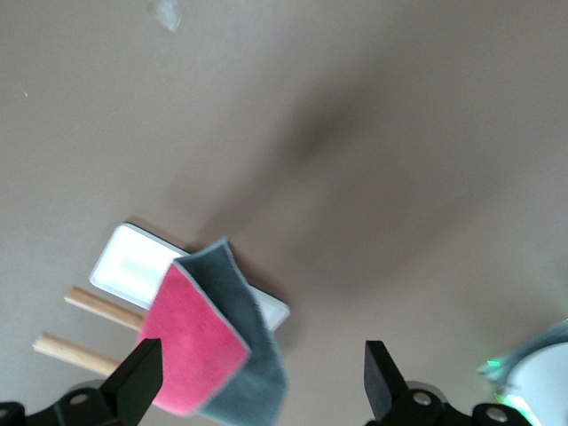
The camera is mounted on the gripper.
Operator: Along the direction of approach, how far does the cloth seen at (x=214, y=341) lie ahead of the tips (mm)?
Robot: 189 millimeters
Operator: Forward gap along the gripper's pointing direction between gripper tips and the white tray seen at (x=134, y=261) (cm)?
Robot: 26.0 centimeters
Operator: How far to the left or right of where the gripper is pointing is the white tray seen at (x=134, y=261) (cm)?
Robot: left: 17.9 centimeters
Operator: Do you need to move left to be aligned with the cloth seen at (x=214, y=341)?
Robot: yes
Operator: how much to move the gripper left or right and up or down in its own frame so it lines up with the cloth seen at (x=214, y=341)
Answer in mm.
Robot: left: 66 millimeters / down: 85 millimeters
